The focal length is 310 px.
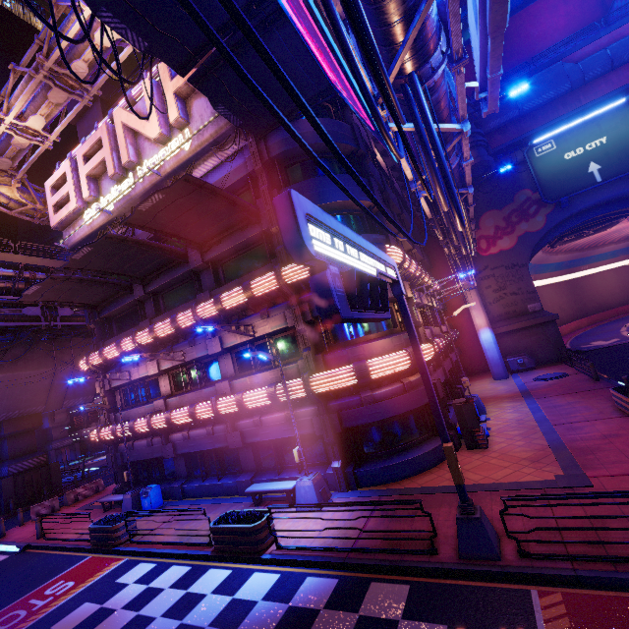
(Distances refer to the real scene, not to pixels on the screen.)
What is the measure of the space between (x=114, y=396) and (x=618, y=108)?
4314cm

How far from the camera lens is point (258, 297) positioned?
46.7 feet

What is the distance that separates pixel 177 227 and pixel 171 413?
9373 millimetres

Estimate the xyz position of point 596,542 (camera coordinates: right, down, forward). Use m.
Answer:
(5.54, 4.48, 6.19)

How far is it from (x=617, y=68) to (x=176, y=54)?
121ft

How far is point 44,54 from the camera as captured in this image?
16.2 m

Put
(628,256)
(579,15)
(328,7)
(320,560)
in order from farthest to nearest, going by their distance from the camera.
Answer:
1. (628,256)
2. (579,15)
3. (320,560)
4. (328,7)

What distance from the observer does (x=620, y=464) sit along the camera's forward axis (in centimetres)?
923

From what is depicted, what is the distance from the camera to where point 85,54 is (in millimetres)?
16578

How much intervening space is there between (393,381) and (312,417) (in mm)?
3753

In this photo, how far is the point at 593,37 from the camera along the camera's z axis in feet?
90.6

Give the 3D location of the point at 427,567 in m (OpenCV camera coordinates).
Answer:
(2.59, 5.82, 7.24)

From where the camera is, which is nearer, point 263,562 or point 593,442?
point 263,562

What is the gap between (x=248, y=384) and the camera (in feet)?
49.3

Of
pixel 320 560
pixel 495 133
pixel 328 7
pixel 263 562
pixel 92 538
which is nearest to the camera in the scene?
pixel 328 7

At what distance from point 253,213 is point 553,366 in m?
26.1

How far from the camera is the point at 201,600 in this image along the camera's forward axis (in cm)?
848

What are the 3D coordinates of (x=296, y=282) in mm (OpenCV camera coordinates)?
(-779, -1368, 13469)

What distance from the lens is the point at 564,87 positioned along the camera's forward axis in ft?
92.7

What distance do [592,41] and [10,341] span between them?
186 feet

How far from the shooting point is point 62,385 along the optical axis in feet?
98.5

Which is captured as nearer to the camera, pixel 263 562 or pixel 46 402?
pixel 263 562

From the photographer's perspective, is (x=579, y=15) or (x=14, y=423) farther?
(x=579, y=15)
